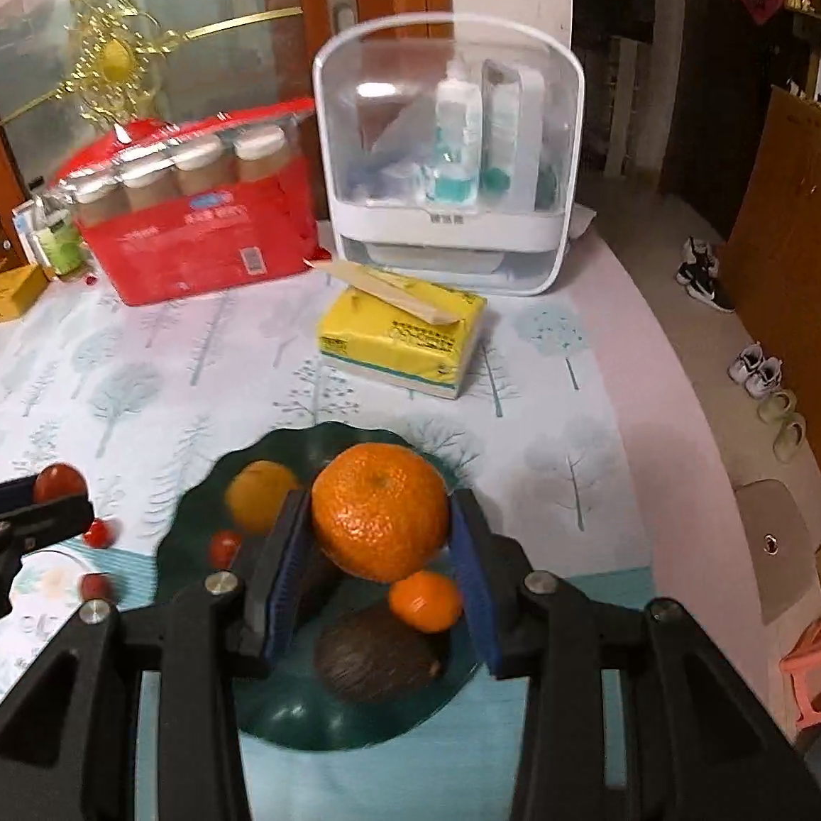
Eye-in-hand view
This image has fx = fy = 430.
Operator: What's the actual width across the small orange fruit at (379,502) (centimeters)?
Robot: 3.5 cm
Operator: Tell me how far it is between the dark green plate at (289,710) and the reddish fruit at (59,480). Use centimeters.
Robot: 19.1 cm
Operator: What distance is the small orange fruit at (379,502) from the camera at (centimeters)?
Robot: 10.3 cm
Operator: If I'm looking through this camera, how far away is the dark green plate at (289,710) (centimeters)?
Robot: 21.0 cm
